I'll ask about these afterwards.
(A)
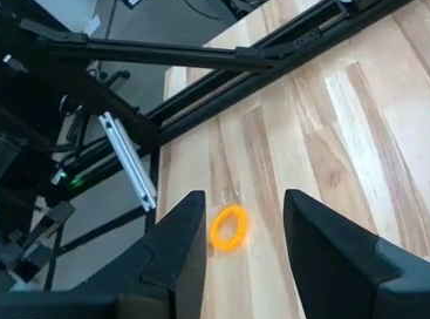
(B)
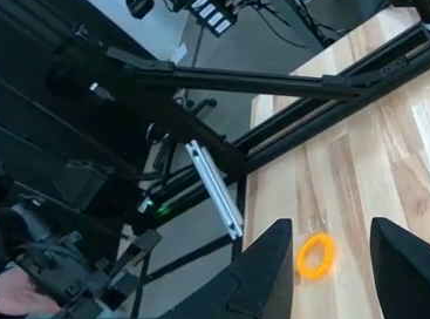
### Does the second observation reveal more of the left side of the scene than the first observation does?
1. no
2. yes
2.

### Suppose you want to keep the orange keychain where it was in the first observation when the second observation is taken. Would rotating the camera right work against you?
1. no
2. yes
1.

